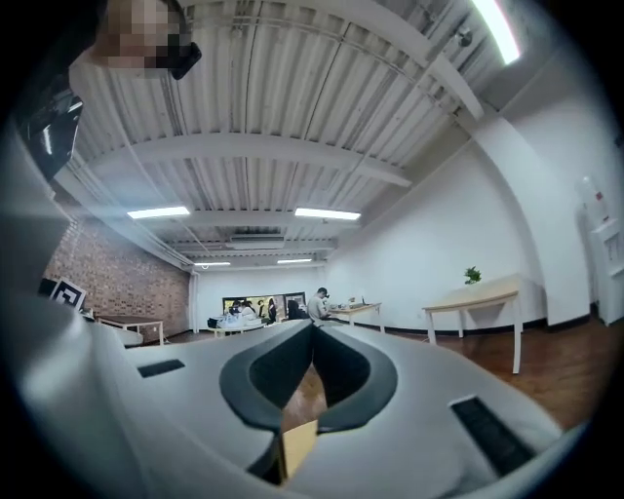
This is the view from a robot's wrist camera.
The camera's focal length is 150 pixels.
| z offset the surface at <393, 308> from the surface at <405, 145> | 0.95 m |
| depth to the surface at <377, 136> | 1.55 m |
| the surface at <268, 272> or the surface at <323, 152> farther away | The surface at <268, 272> |
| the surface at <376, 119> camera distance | 1.40 m |
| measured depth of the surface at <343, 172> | 2.25 m |
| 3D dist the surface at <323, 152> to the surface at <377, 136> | 0.76 m |
